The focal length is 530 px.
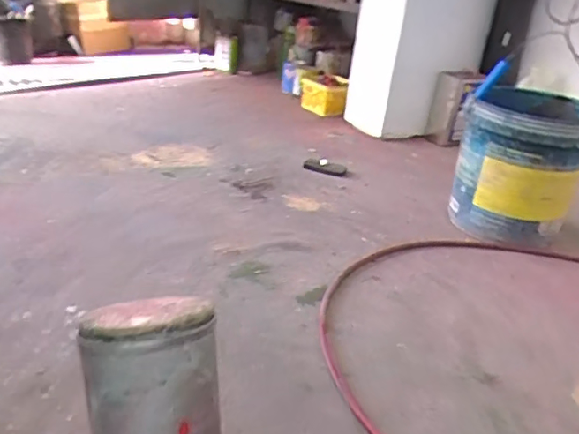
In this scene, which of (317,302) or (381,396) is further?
(317,302)

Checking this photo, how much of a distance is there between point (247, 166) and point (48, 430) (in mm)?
1043

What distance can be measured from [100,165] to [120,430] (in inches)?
55.73

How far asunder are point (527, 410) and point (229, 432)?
451mm

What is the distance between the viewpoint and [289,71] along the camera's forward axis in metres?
2.617

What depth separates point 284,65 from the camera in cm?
272.9

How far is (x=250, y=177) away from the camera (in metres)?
1.533

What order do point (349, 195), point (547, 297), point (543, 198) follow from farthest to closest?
point (349, 195) → point (543, 198) → point (547, 297)

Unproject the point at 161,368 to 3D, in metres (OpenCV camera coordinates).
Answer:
(-0.067, 0.079, 0.276)

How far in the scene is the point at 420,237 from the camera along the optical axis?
1.292 m

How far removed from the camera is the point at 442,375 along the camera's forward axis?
2.846 feet

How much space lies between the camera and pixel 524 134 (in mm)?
1194

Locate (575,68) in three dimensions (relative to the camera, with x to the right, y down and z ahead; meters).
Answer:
(1.048, -0.547, 1.998)

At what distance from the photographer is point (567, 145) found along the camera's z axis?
3.957 ft

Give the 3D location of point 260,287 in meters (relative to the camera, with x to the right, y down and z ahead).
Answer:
(-0.056, 0.136, 1.030)

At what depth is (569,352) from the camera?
3.134ft

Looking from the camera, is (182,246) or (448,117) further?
(448,117)

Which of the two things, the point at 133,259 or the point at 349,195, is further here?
the point at 349,195

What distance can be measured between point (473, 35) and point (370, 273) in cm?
147.8

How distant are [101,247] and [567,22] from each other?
1.796m

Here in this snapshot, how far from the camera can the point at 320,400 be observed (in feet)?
2.587

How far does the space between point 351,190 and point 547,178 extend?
501mm

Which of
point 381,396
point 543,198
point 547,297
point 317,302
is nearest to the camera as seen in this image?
point 381,396
